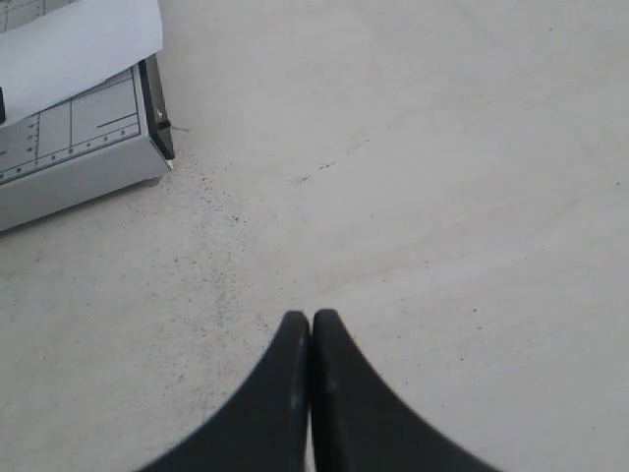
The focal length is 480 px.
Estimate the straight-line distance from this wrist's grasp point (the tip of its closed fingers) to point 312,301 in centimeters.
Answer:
11.0

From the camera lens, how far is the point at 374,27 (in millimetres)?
329

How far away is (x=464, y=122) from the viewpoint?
26.9cm

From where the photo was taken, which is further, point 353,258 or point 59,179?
point 59,179

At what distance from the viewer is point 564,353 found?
196 mm

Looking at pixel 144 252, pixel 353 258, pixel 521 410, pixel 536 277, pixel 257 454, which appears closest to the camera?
pixel 257 454

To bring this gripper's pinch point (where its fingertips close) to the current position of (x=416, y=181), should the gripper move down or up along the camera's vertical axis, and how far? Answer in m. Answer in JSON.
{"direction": "up", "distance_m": 0.050}

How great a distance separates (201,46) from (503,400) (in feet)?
0.98

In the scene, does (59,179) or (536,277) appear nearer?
(536,277)

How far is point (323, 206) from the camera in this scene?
0.26 m

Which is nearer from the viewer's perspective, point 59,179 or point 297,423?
point 297,423

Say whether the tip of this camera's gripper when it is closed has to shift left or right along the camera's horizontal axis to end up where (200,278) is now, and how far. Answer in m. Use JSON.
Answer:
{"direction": "left", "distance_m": 0.057}

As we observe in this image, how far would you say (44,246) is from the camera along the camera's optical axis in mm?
283

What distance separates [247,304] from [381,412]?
0.17 meters

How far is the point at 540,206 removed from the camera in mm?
233

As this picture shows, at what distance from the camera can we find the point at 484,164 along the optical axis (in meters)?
0.25

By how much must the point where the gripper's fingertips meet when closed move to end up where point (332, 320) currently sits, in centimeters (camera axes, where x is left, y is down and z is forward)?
(-0.5, -0.8, -1.0)

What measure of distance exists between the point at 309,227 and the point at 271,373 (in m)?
0.17

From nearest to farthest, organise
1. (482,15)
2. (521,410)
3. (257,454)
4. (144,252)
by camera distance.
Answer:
(257,454) < (521,410) < (144,252) < (482,15)

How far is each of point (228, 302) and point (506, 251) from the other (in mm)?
134

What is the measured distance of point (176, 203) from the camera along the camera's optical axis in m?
0.28

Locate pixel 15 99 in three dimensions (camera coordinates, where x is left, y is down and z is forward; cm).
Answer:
(18.4, -7.1, 30.2)

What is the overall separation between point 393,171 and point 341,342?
0.572ft

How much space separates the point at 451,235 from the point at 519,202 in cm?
3.7

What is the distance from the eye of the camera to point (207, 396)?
8.51 inches

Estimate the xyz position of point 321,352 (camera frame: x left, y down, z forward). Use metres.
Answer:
(-0.002, 0.027, 0.094)

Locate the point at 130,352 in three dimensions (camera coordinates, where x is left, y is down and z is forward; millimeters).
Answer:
(88, 66, 236)
